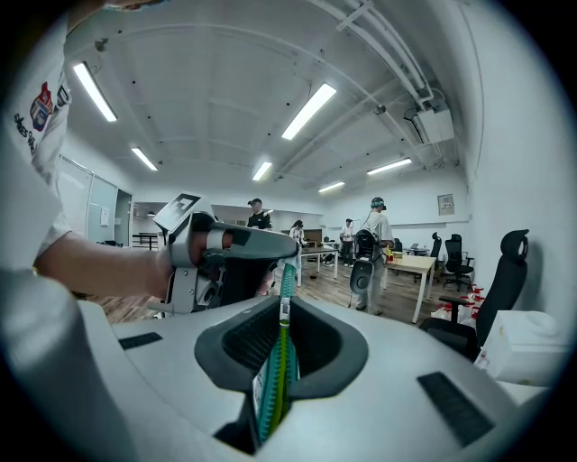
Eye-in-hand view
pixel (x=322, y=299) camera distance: 7.3 ft.
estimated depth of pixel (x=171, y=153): 11.4 ft.
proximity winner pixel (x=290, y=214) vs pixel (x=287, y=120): Pixel (x=287, y=120).
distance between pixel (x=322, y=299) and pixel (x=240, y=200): 14.2 ft.
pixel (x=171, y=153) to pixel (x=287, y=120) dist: 13.2 ft.
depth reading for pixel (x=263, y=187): 17.4 ft.
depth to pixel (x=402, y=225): 11.6 ft.
